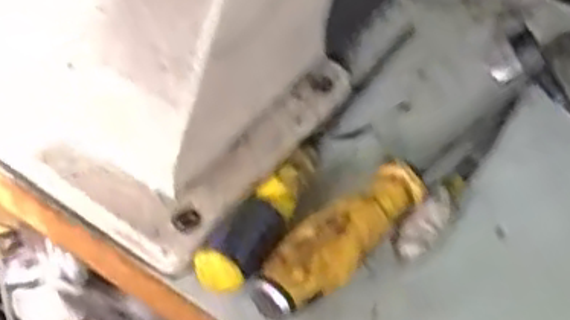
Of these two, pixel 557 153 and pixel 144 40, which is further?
pixel 557 153

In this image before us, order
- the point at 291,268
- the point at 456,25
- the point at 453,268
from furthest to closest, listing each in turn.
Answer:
the point at 456,25 > the point at 453,268 > the point at 291,268

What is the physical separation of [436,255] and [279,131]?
11.3 cm

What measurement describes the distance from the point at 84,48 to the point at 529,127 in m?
0.27

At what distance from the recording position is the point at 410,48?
0.58 metres

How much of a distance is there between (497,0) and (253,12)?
0.867ft

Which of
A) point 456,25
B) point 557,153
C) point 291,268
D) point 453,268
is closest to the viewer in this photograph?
point 291,268

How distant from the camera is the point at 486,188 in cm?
50.2

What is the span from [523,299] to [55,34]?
28.6 cm

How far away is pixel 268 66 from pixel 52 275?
20.9 centimetres

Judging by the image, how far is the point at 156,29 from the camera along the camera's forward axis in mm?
426

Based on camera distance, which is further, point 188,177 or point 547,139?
point 547,139

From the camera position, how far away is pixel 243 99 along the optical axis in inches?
18.89

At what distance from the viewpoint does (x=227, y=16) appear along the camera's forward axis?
41.4 cm

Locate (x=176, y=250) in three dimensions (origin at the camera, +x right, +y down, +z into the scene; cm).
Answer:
(-5.7, 4.7, 44.7)

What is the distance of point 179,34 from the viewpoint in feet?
1.38

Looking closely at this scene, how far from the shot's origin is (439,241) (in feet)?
1.55

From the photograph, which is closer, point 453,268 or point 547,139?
point 453,268

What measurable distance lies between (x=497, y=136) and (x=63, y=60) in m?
0.26

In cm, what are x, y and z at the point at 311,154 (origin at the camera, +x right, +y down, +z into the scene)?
(1.5, -0.3, 48.8)

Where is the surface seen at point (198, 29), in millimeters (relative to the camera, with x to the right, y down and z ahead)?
(-41, -62, 415)

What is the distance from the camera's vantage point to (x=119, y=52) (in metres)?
0.44

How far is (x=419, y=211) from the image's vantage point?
0.47m
